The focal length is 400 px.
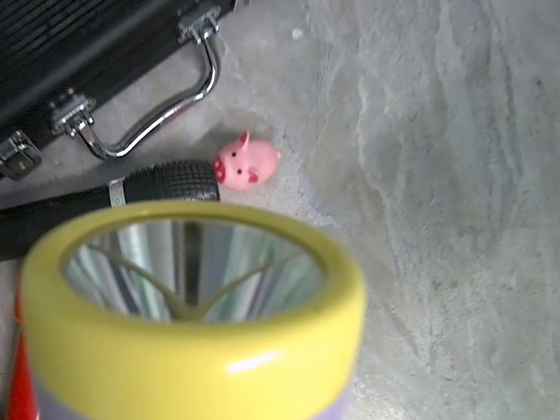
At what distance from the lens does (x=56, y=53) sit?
0.735 ft

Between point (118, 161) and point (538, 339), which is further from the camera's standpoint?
point (538, 339)

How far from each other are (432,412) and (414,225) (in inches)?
5.06

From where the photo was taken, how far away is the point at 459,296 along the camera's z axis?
0.33m

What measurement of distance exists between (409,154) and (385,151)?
19mm

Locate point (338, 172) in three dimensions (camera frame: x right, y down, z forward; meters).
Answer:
(0.040, -0.024, 0.325)

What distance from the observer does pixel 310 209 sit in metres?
0.31

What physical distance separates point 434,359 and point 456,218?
0.10 metres

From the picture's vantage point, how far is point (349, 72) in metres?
0.34

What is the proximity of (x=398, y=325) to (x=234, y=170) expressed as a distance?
0.532 feet

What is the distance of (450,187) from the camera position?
1.134 ft

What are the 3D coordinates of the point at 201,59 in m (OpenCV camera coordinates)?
(-0.061, -0.104, 0.312)

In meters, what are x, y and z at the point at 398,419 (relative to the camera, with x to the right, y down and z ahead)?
(0.084, 0.144, 0.304)

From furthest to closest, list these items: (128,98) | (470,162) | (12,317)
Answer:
(470,162) → (128,98) → (12,317)

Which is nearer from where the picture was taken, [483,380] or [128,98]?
[128,98]

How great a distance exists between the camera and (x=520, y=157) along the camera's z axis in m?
0.36

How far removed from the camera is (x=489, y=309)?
13.25 inches

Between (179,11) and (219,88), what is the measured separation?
0.204 feet

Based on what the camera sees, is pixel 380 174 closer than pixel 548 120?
Yes

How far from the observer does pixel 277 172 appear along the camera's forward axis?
1.027 ft

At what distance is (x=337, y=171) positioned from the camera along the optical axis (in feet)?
1.07

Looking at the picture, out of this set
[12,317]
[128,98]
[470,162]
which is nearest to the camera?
[12,317]

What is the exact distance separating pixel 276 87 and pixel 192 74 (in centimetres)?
6.3
